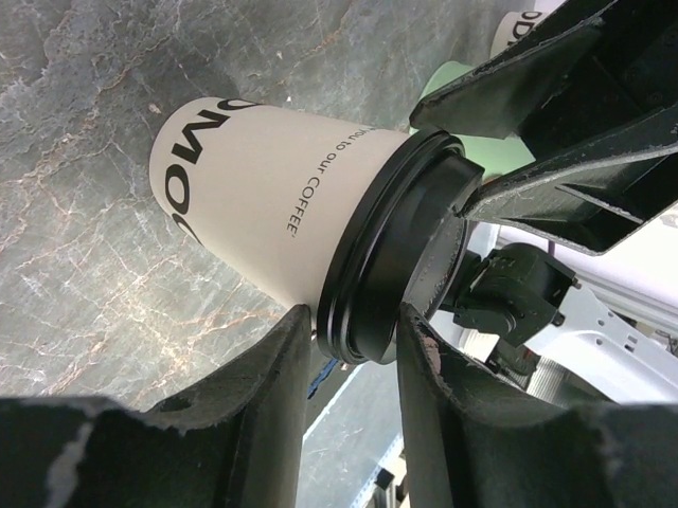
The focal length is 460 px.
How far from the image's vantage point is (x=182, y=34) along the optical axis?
0.599 feet

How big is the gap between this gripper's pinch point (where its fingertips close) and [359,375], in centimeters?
37.0

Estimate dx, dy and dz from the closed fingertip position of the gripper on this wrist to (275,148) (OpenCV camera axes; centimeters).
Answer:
(-2.5, -5.5, 0.7)

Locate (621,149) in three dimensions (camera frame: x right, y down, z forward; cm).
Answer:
(9.7, -3.6, 15.2)

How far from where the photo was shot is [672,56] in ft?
0.580

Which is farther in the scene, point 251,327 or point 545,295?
point 545,295

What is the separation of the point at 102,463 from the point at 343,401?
480mm

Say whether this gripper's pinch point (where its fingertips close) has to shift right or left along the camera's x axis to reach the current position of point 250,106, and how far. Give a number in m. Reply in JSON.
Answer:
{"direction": "left", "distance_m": 0.039}

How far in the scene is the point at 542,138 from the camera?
221 millimetres

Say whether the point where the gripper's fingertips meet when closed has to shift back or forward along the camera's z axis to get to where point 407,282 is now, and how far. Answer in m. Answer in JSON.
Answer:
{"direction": "back", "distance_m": 0.020}

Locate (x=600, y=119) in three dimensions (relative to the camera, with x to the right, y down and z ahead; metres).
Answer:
(0.117, -0.060, 0.199)

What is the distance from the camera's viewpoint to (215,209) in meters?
0.166

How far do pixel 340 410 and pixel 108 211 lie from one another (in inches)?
14.76

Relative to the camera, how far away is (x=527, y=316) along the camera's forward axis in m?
0.389

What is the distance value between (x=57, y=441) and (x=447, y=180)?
122 mm

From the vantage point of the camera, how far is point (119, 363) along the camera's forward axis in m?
0.224

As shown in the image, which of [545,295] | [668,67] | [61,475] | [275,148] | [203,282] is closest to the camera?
[61,475]

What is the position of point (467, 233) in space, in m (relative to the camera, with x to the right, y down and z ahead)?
(0.049, -0.008, 0.174)

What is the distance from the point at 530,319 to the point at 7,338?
1.183 ft

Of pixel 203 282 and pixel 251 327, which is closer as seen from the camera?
pixel 203 282

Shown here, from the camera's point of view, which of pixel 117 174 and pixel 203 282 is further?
pixel 203 282

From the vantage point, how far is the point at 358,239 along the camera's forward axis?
0.129m

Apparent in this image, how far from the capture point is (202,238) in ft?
0.593

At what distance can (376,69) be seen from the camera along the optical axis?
30.1cm

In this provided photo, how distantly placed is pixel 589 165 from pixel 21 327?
0.715 ft

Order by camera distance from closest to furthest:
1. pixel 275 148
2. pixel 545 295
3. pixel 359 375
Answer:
pixel 275 148
pixel 545 295
pixel 359 375

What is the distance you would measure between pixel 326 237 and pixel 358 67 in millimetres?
188
